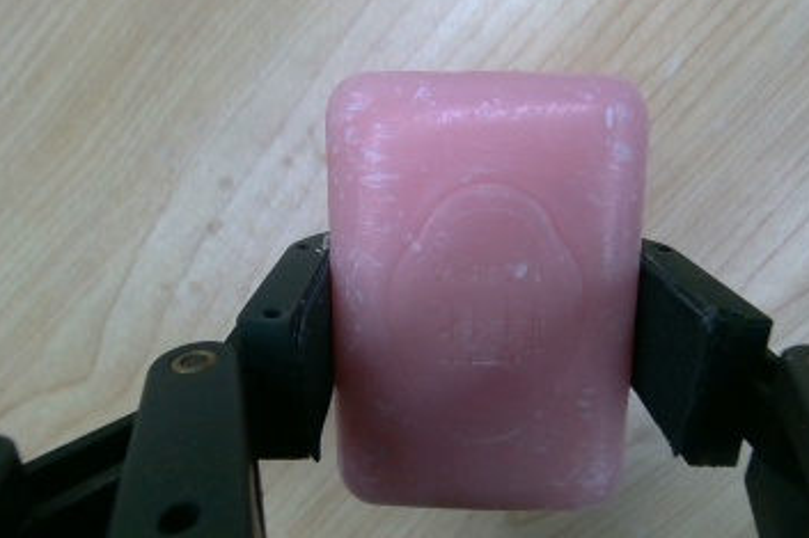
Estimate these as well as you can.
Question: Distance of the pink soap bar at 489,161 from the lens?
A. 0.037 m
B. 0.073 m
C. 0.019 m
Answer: B

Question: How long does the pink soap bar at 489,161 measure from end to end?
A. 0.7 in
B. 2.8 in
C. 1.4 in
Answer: B

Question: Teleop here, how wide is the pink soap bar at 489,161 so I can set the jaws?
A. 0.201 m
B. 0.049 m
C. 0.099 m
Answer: B

